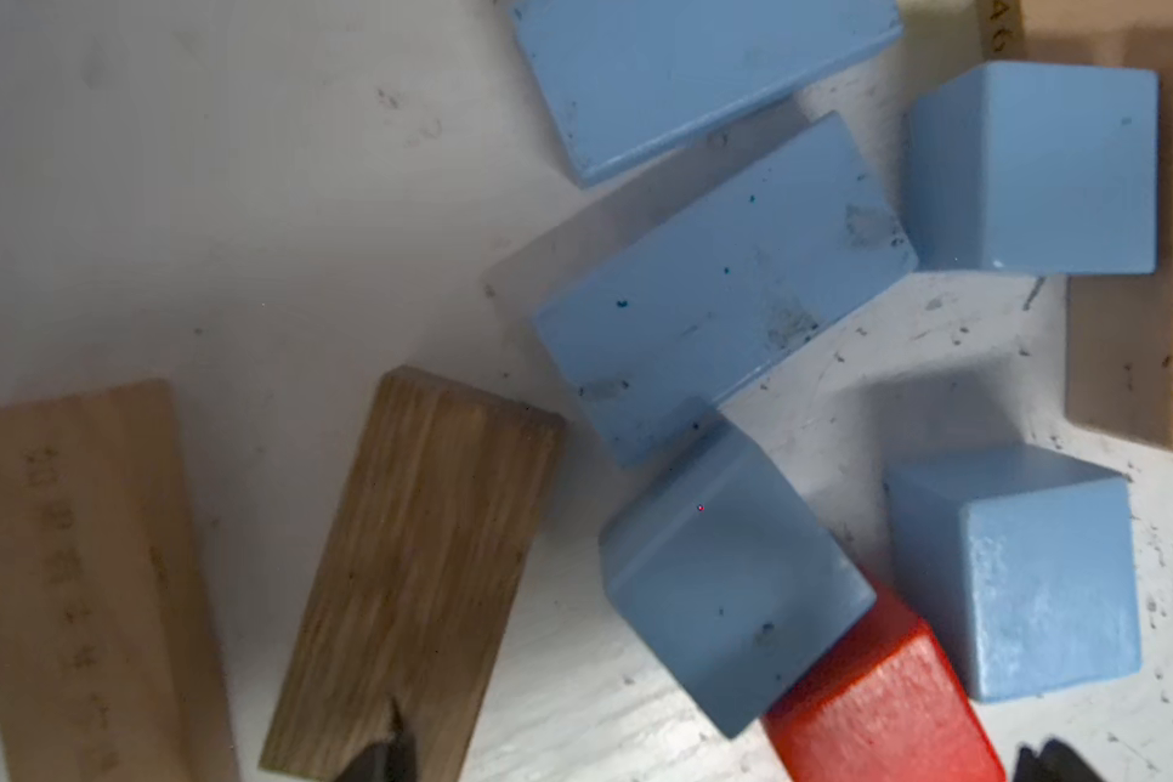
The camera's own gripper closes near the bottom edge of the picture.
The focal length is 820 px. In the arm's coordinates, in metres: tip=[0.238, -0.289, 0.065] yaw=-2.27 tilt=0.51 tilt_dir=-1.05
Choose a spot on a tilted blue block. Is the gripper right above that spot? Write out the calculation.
Tilted blue block: at (729, 578)
Going straight down, the gripper lands at: (678, 688)
Gap right in the image: about 0.007 m
Gap up in the image: about 0.015 m
Image right, in the arm's axes = (cos(yaw), sin(yaw)) = (cos(-2.27), sin(-2.27)) = (-0.644, -0.765)
Image up, in the arm's axes = (-sin(yaw), cos(yaw)) = (0.765, -0.644)
Move = gap right * image right + gap up * image up = 0.007 * (-0.644, -0.765) + 0.015 * (0.765, -0.644) = (0.007, -0.015) m
Target = tip + move = (0.238, -0.289) + (0.007, -0.015) = (0.245, -0.304) m
Distance to move = sqrt(0.007^2 + (-0.015)^2) = 0.017 m
Lined up (within 0.02 m)? 0.017 < 0.02, so yes
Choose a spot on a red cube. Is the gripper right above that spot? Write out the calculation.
Red cube: at (887, 742)
Going straight down, the gripper lands at: (678, 688)
Gap right in the image: about 0.032 m
Gap up in the image: about -0.010 m
Image right, in the arm's axes = (cos(yaw), sin(yaw)) = (cos(-2.27), sin(-2.27)) = (-0.644, -0.765)
Image up, in the arm's axes = (-sin(yaw), cos(yaw)) = (0.765, -0.644)
Move = gap right * image right + gap up * image up = 0.032 * (-0.644, -0.765) + (-0.010) * (0.765, -0.644) = (-0.028, -0.018) m
Target = tip + move = (0.238, -0.289) + (-0.028, -0.018) = (0.210, -0.307) m
Distance to move = sqrt((-0.028)^2 + (-0.018)^2) = 0.033 m
Lined up (within 0.02 m)? 0.033 >= 0.02, so no
